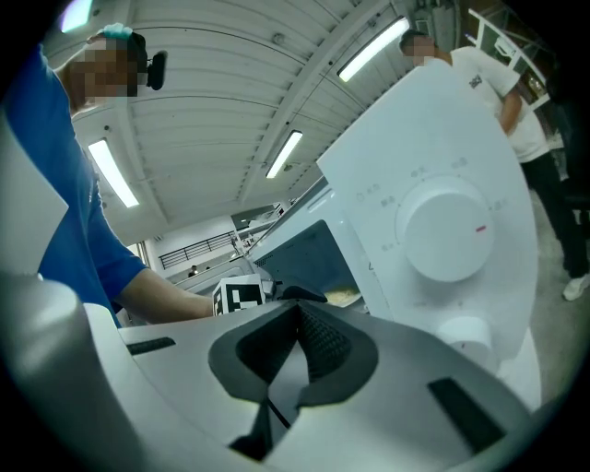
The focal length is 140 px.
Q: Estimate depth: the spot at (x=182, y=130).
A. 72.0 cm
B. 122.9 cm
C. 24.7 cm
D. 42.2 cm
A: B. 122.9 cm
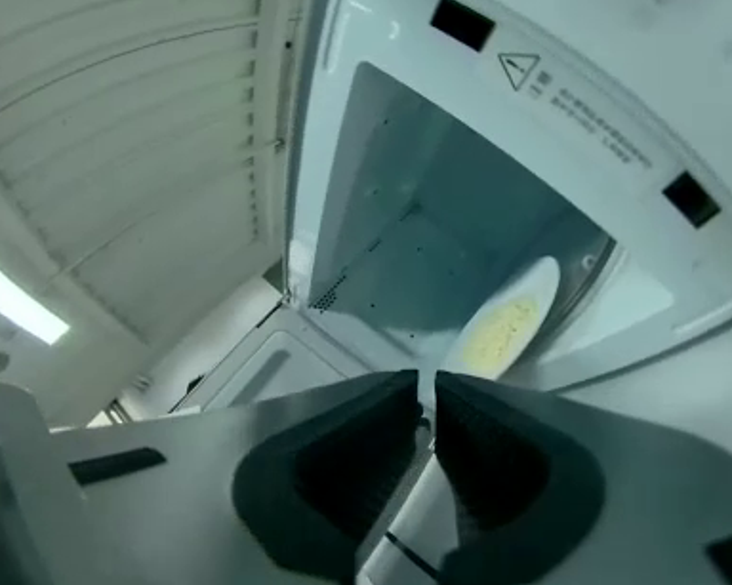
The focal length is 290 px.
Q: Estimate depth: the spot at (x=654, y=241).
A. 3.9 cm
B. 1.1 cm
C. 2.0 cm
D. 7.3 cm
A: D. 7.3 cm
